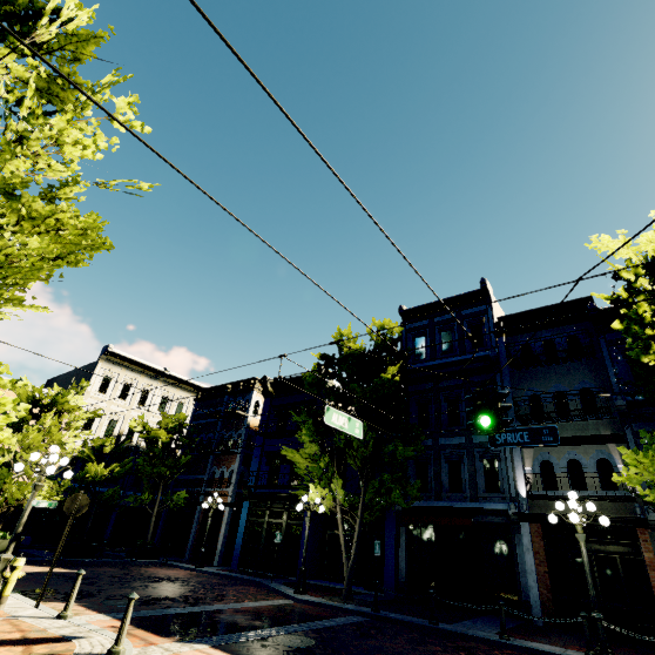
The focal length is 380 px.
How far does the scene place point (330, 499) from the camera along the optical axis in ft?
51.5

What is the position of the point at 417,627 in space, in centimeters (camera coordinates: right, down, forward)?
(265, 874, 1092)

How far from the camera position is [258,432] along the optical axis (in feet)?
79.0

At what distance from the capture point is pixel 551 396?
15.7 m

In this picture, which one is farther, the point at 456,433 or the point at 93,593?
the point at 456,433

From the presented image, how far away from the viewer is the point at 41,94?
6.91 meters

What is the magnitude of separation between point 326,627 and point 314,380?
27.4 feet

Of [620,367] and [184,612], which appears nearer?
[184,612]

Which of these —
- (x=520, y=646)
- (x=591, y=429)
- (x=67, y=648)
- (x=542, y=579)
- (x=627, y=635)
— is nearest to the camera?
(x=67, y=648)

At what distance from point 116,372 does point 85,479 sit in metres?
11.5

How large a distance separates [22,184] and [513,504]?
17207 millimetres

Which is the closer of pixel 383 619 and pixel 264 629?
pixel 264 629

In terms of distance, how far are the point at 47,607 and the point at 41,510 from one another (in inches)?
832

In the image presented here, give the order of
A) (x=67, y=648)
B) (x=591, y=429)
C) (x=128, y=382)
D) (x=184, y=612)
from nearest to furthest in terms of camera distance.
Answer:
(x=67, y=648), (x=184, y=612), (x=591, y=429), (x=128, y=382)

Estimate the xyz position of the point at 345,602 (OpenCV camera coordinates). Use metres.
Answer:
(0.69, 9.78, 13.43)

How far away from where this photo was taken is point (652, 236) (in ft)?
30.6

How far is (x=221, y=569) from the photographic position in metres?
20.8

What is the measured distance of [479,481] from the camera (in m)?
16.0

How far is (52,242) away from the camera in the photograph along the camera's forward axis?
6822 mm

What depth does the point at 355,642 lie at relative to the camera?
8964mm

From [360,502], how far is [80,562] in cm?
1459

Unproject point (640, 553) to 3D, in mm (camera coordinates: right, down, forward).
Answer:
(10297, 7428, 11915)

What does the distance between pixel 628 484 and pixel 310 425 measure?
10.8m
